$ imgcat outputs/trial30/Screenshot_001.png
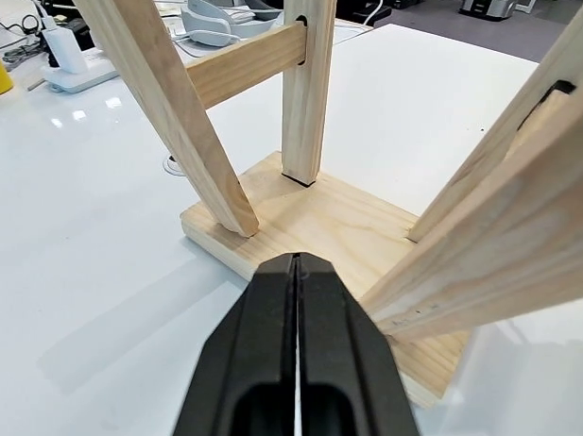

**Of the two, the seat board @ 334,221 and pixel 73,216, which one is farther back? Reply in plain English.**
For the seat board @ 334,221 versus pixel 73,216, the deeper object is pixel 73,216.

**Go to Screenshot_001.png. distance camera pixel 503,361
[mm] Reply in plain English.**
By my estimate, pixel 503,361 is 191 mm from the camera.

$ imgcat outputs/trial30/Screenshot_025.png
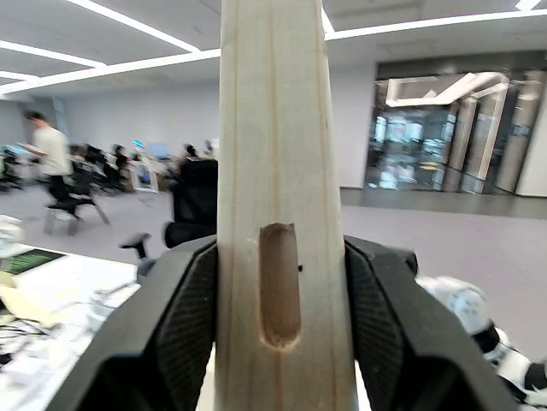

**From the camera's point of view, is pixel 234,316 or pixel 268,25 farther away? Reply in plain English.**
Between pixel 268,25 and pixel 234,316, the greater distance from the camera belongs to pixel 268,25.

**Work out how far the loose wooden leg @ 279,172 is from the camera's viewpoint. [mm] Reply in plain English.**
The distance between the lens and the loose wooden leg @ 279,172 is 87 mm.

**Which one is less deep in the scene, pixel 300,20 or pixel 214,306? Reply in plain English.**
Of pixel 300,20 and pixel 214,306, the camera is closer to pixel 214,306.

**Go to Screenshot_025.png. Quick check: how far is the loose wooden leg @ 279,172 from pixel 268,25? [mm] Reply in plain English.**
Going straight from the loose wooden leg @ 279,172 to pixel 268,25 covers 63 mm.

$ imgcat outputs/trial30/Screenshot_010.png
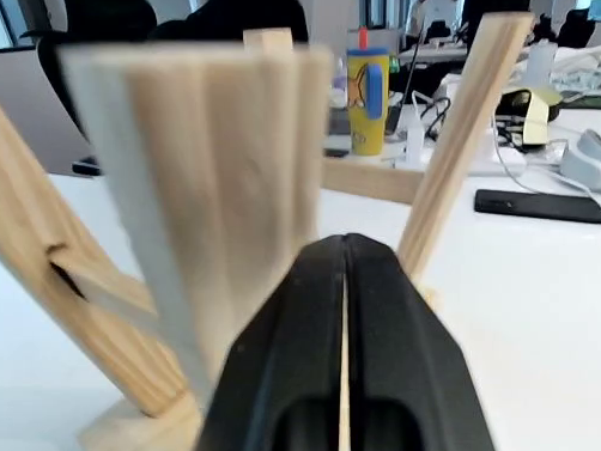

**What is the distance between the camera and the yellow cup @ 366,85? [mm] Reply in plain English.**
The distance from the camera to the yellow cup @ 366,85 is 704 mm.

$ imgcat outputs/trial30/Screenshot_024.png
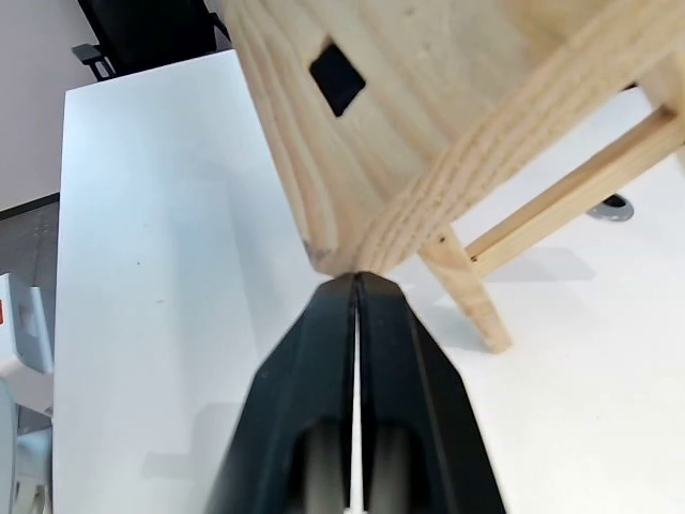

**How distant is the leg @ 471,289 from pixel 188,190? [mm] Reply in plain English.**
The distance from pixel 188,190 to the leg @ 471,289 is 376 mm.

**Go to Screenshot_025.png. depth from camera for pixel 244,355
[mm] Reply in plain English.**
Seen from the camera, pixel 244,355 lies at a depth of 74 mm.

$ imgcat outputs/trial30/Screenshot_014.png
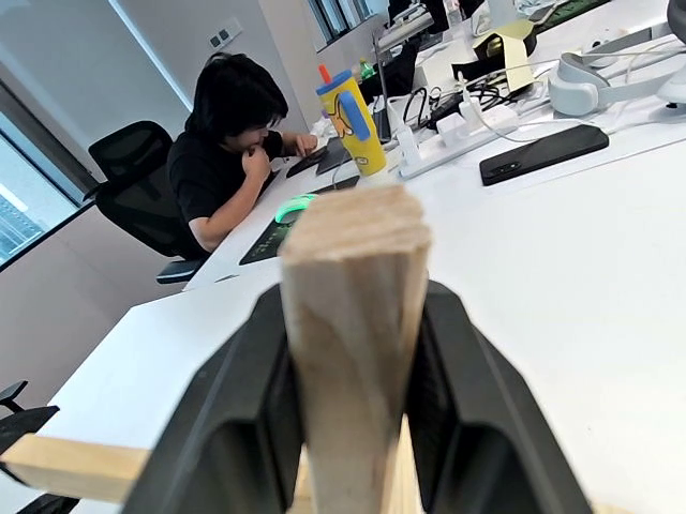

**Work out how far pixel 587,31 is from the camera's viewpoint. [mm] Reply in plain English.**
From where the picture was taken, pixel 587,31 is about 780 mm away.

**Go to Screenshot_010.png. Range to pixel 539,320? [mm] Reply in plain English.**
From the lens, pixel 539,320 is about 304 mm away.

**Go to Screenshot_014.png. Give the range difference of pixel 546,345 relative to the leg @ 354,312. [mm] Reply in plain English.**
Taking the leg @ 354,312 as the reference, pixel 546,345 is farther away by 208 mm.

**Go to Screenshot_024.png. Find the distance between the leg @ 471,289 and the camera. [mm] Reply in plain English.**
The leg @ 471,289 appears at a camera distance of 201 mm.

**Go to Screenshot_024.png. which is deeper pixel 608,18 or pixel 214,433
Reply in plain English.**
For pixel 608,18 versus pixel 214,433, the deeper object is pixel 214,433.

